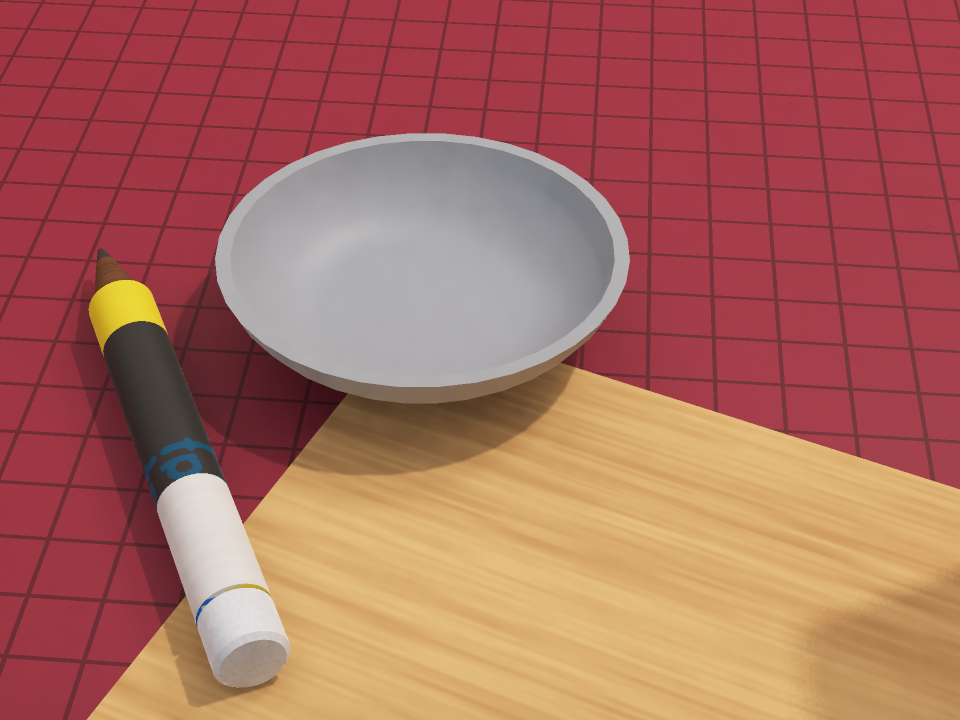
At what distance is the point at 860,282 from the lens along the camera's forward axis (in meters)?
0.37

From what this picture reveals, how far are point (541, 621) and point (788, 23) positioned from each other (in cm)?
21.6

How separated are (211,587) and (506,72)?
0.19m

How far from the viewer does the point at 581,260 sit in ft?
1.17

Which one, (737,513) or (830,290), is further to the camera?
(830,290)

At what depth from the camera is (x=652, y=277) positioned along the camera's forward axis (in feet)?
1.21

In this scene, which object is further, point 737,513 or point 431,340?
point 431,340

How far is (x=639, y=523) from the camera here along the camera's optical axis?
12.36 inches

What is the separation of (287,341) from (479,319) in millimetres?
40

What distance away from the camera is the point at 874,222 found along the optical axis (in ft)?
1.26

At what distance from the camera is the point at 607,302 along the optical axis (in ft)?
1.09

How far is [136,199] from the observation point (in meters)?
0.39

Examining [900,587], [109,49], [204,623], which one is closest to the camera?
[204,623]

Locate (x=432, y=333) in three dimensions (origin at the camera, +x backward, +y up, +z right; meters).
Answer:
(-0.348, 0.005, -0.010)

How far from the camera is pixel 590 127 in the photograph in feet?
1.35

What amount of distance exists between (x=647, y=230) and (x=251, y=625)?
14.7cm

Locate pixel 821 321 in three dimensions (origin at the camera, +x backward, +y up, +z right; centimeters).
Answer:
(-35.8, 0.8, 7.2)

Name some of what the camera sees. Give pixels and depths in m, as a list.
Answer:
- bowl (422, 266): 0.364 m
